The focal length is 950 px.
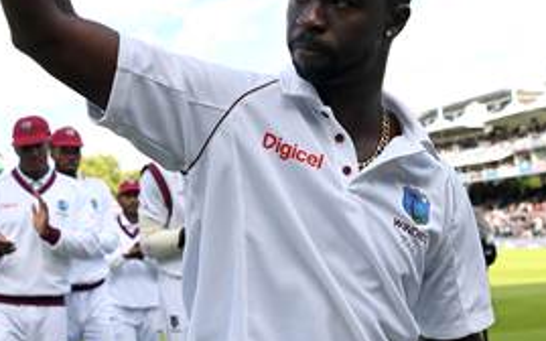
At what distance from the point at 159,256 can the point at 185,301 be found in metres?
4.90

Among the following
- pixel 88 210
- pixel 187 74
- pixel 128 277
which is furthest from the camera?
pixel 128 277

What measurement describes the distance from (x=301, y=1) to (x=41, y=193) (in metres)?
5.38

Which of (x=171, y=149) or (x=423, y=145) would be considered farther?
(x=423, y=145)

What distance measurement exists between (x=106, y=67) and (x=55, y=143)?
6.81 m

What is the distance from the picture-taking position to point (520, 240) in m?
58.0

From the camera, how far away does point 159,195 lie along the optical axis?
24.3 feet

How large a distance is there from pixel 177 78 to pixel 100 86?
0.18m

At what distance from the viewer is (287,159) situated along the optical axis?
2174 mm

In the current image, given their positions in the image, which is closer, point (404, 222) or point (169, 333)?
point (404, 222)

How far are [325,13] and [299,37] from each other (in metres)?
0.09

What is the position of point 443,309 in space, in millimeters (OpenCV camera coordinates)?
(475, 388, 2710)

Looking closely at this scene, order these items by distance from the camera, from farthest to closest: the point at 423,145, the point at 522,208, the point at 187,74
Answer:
the point at 522,208 > the point at 423,145 > the point at 187,74

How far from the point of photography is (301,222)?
215 cm

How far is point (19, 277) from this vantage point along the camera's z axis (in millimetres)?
6792

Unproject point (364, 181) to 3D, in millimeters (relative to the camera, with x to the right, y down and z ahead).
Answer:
(214, 25, 2256)

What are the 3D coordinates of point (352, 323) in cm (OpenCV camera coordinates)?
(18, 34, 216)

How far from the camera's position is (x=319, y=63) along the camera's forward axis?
2.20 m

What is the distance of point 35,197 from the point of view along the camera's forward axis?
23.4 ft

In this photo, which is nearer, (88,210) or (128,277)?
(88,210)

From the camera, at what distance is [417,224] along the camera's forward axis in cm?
240

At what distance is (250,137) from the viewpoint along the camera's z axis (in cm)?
215

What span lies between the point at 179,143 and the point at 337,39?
0.44m
